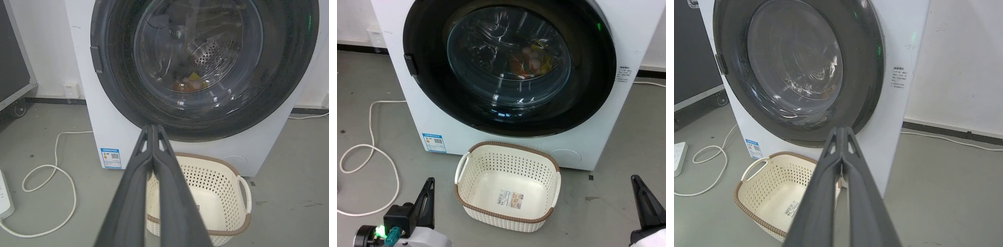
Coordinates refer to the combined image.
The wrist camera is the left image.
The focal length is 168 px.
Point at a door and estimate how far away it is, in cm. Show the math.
Pixel: (286, 68)
Endpoints: (101, 71), (305, 71)
Apparent span = 305 - 101 = 204 px
Physical span ≈ 47.5 cm
Distance from the camera = focal length * physical span / apparent span = 168 * 47.5 / 204 = 39.1 cm
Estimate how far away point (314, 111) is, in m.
1.040
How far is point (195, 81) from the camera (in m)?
0.483
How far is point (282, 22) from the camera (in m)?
0.332
